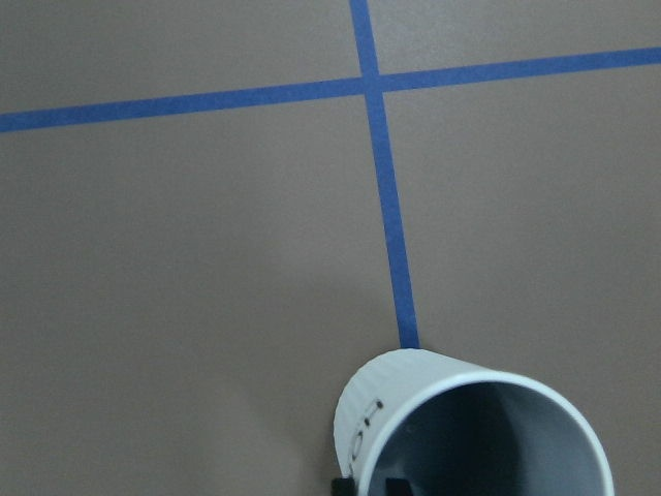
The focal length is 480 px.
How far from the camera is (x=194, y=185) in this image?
24.8 centimetres

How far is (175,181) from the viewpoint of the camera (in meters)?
0.25

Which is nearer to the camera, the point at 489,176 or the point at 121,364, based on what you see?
the point at 121,364

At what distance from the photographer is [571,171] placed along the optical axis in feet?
0.85

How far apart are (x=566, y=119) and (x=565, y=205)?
0.159 feet

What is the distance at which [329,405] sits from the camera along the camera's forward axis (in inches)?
9.40

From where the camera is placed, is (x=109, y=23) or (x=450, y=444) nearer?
(x=450, y=444)

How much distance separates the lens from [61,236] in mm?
241

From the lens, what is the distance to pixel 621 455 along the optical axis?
244mm

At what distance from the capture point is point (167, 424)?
0.23 meters

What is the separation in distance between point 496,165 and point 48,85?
24.2 centimetres

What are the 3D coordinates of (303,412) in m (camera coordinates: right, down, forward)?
(-0.014, 0.083, 0.238)

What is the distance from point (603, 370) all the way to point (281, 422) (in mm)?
169

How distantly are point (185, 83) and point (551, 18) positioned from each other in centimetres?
20.8

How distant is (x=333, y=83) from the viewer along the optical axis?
25.9cm

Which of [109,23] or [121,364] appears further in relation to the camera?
[109,23]

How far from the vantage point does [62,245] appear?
24.1 cm

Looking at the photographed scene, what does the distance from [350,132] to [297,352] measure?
11.9 centimetres

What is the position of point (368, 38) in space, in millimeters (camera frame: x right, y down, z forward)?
(20, -114, 263)

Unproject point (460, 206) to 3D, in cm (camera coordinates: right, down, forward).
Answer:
(6.8, -2.2, 25.5)

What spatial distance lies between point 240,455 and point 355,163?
158 millimetres
